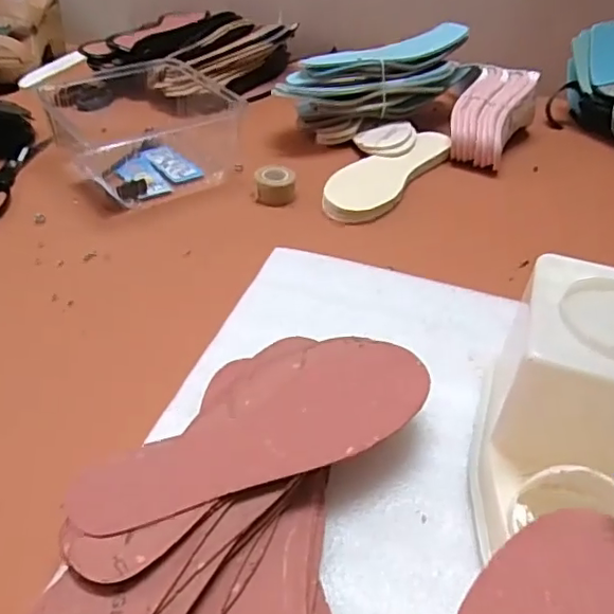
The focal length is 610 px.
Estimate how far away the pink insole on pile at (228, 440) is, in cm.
38.4
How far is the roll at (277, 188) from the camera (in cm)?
66.4
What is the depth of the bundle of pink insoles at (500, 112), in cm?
75.7
